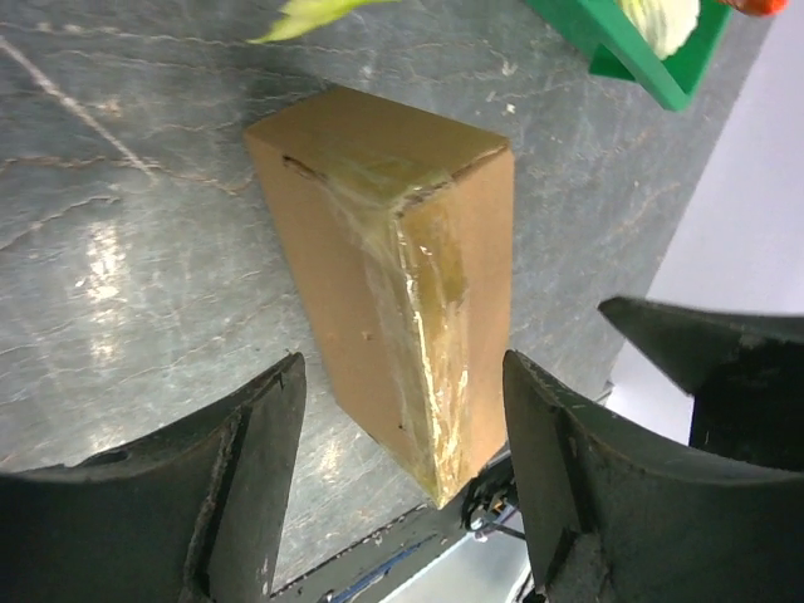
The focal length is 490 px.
In this image, the depth of the brown carton at (390, 195) is roughly 14 cm.
The longest side of the brown carton at (390, 195) is approximately 19 cm.
